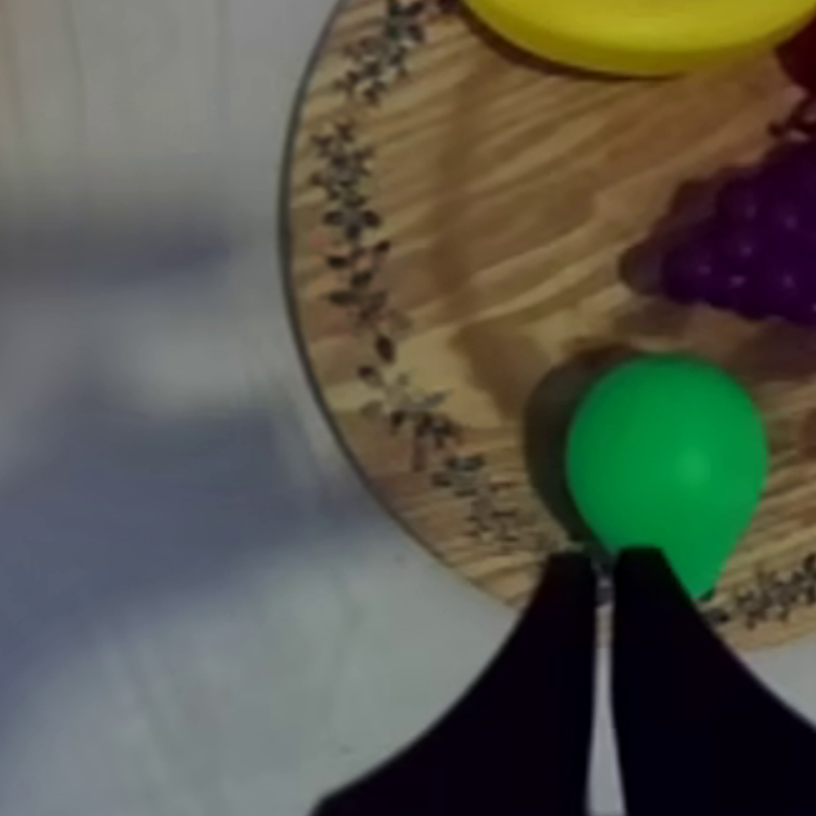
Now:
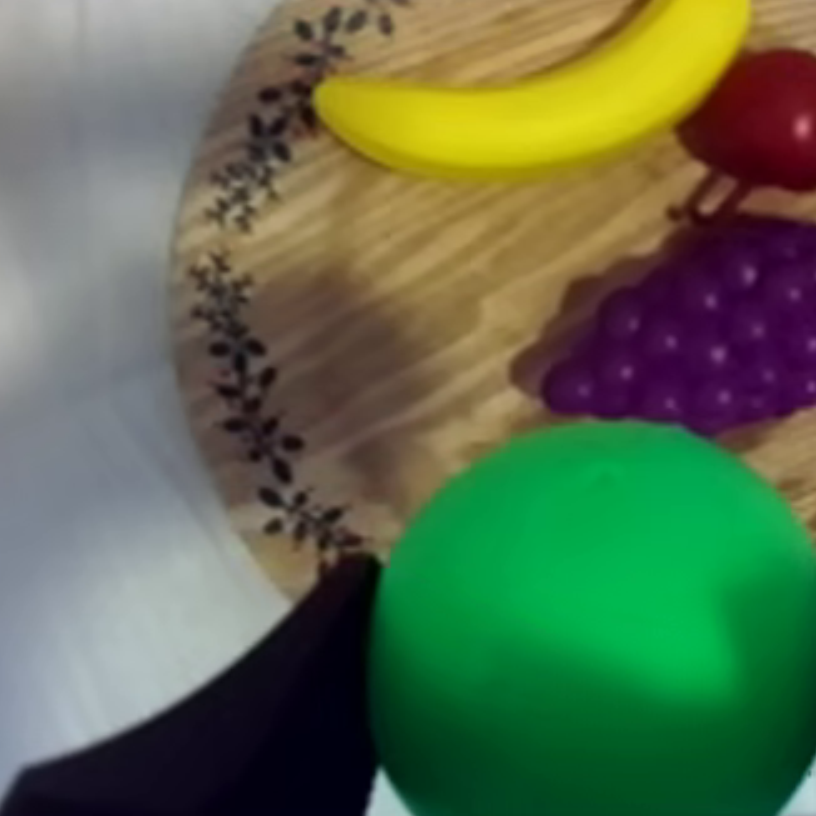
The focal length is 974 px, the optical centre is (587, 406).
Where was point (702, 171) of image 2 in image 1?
[800, 94]
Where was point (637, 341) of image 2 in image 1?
[757, 222]
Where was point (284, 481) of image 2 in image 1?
[386, 361]
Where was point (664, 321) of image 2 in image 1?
[783, 204]
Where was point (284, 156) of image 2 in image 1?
[418, 38]
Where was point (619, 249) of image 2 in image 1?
[725, 157]
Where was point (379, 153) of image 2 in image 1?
[521, 36]
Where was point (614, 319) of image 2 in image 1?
[733, 203]
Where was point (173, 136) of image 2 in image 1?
[302, 14]
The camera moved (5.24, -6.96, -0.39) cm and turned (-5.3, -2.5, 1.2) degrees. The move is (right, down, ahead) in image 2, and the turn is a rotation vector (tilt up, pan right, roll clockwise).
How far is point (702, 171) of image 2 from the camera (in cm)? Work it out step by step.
In image 1: (800, 94)
Lens distortion: too large to triangulate
Estimated depth ≈ 34.3 cm
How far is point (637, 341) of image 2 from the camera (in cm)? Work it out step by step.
In image 1: (757, 222)
Lens distortion: small
Corrected for the turn = (757, 222) rotated by (5.3, 2.5, -1.2) degrees = (801, 121)
Parallax in y = 121 - 341 = -220 px
Pixels from centre = 121 - 406 = -285 px
Depth = (focal length * move down - pixels from centre * move ahead) / parallax = (974 * (-6.96) - (-285) * (-0.39)) / (-220) = (-6779.04 - 111.15) / (-220) = -6890.19 / (-220) = 31.3 cm
